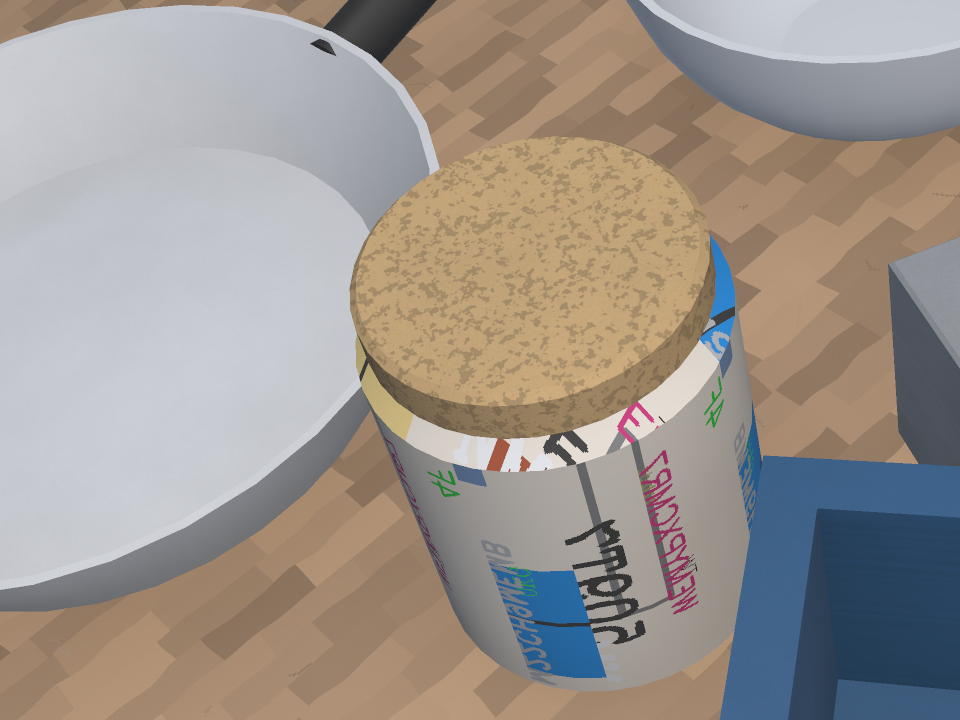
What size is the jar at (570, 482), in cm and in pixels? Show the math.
Actual span ~ 13.8 cm
Edge pixels: (514, 141), (605, 690)
Span in pixels = sqrt((605 - 514)**2 + (690 - 141)**2) = 556 px
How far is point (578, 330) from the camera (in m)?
0.37
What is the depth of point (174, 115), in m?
0.62
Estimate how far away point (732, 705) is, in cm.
35.7
